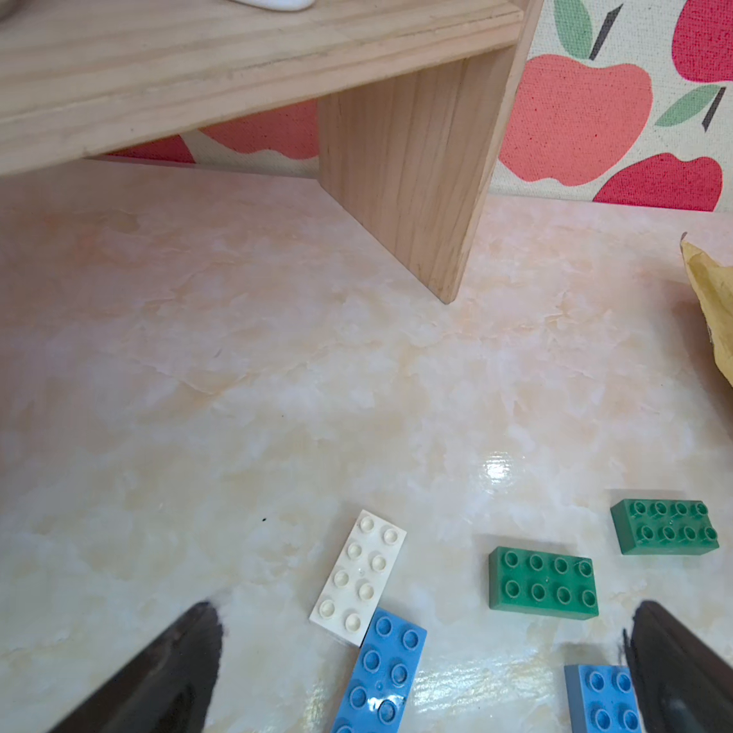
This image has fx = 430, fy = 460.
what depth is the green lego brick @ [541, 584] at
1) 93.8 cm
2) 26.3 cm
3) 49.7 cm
2

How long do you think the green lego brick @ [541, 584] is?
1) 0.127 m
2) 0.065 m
2

